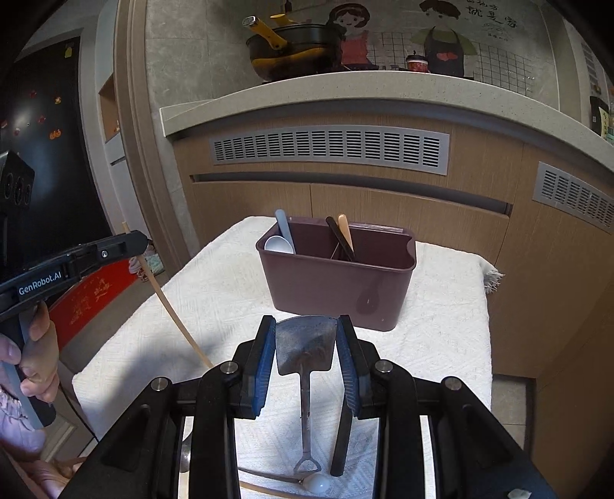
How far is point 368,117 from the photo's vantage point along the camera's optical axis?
374 mm

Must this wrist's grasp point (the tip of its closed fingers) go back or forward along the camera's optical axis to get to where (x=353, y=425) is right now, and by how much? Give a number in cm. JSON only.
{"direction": "forward", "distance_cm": 6.5}

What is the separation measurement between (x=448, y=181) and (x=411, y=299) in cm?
23.6

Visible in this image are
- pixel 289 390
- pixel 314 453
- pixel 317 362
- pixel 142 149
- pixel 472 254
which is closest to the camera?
pixel 317 362

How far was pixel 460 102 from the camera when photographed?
0.258 metres

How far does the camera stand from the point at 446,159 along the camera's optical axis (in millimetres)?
348

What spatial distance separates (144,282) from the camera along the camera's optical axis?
4.293ft

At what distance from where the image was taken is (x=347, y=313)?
0.955ft

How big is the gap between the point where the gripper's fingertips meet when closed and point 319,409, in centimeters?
14.8

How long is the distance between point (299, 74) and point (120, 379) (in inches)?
32.84

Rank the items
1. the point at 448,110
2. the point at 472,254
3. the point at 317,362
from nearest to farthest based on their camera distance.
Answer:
1. the point at 317,362
2. the point at 448,110
3. the point at 472,254

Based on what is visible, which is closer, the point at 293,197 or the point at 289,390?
the point at 289,390

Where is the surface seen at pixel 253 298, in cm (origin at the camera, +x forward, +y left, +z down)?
(36.7, 8.4, 5.9)

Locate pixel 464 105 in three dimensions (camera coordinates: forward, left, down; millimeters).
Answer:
(258, -260, -254)

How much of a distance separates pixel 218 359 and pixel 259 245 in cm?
15.9

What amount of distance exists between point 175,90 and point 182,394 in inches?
35.63

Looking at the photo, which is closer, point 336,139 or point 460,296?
point 460,296

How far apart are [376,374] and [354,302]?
206 millimetres

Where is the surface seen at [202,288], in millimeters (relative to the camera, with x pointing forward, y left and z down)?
(394, 185, 50)

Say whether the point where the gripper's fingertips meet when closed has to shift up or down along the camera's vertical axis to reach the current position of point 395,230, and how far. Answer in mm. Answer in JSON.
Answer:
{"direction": "up", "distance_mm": 77}

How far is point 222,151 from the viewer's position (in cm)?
57.3

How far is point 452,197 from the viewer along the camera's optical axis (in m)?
0.384

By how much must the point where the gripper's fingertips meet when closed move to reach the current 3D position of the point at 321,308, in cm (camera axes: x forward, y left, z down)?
(17.4, -1.9, 2.5)

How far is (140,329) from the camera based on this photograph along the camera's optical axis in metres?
0.316

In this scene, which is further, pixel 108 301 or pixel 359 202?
pixel 108 301

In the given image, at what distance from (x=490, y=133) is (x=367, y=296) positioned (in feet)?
1.206

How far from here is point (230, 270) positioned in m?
0.430
